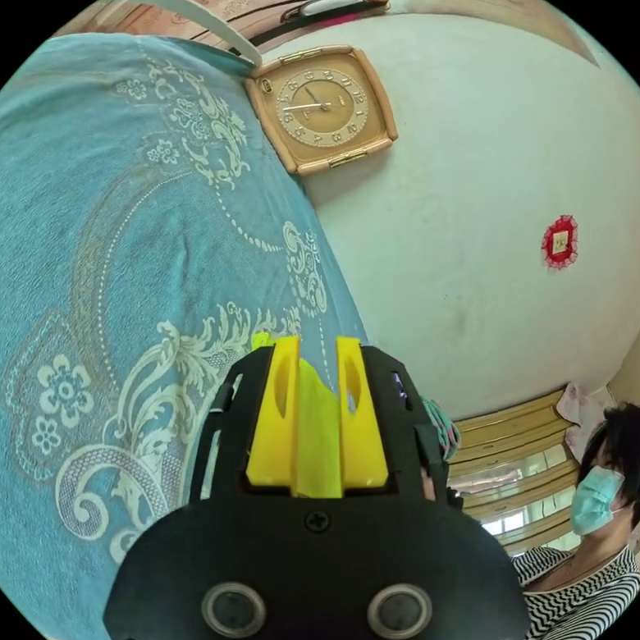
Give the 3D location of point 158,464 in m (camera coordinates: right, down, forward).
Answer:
(-0.125, 0.108, 0.126)

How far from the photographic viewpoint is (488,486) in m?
1.236

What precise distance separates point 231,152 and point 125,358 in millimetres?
423

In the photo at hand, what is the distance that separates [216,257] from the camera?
27.3 cm

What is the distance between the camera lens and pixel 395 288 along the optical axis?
40.54 inches

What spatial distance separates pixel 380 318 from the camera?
3.760ft

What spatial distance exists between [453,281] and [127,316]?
3.773 feet

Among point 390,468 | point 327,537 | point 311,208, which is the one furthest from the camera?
point 311,208

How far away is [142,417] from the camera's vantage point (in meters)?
0.132

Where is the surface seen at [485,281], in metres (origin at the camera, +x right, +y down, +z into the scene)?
(0.802, -0.206, 0.947)

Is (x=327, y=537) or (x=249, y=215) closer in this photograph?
(x=327, y=537)

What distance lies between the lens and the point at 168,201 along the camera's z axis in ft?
0.687

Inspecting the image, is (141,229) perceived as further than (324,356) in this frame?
No

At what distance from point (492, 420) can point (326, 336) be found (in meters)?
2.045

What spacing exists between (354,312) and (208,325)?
0.813 meters

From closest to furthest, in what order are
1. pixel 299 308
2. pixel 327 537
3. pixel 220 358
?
1. pixel 327 537
2. pixel 220 358
3. pixel 299 308

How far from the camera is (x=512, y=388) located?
4.814ft

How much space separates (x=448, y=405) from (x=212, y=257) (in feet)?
6.640

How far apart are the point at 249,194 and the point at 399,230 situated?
25.87 inches

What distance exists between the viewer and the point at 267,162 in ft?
1.694

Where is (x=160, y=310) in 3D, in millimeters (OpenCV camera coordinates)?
(-143, -12, 177)

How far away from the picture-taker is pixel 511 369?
132.6 cm

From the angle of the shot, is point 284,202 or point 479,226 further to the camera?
point 479,226
